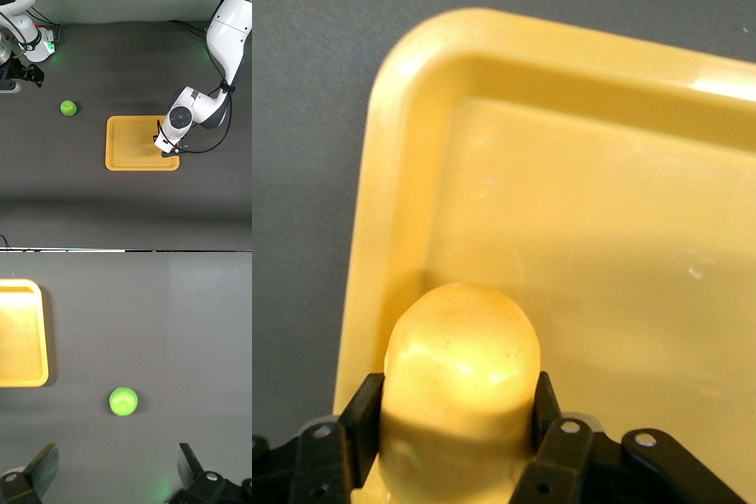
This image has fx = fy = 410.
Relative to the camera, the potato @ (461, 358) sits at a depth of 125 mm.
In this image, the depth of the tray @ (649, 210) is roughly 173 mm.
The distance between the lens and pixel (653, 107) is 151 mm.
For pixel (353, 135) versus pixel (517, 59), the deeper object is pixel (353, 135).
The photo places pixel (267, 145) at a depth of 169 mm.
